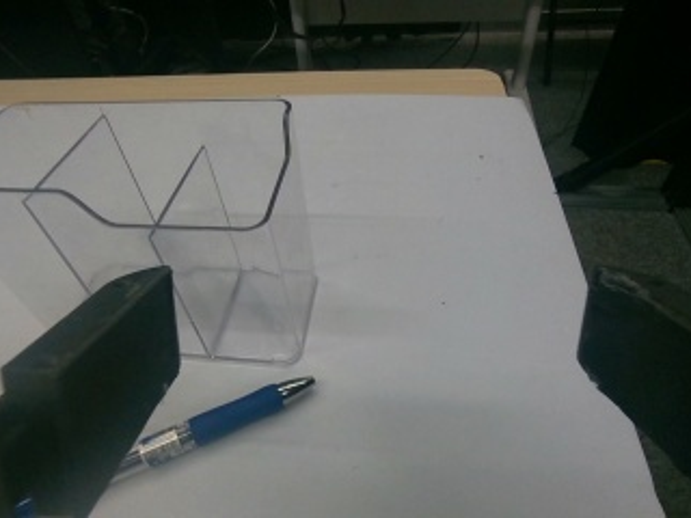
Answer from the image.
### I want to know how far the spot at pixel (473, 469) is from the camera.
The spot at pixel (473, 469) sits about 0.179m away.

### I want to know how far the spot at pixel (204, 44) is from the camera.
The spot at pixel (204, 44) sits about 1.659m away.

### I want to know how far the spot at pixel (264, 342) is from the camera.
The spot at pixel (264, 342) sits about 0.210m away.

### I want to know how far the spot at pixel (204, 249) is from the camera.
The spot at pixel (204, 249) sits about 0.165m away.

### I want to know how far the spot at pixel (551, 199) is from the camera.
The spot at pixel (551, 199) sits about 0.284m away.

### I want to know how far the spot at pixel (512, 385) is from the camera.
The spot at pixel (512, 385) sits about 0.202m away.

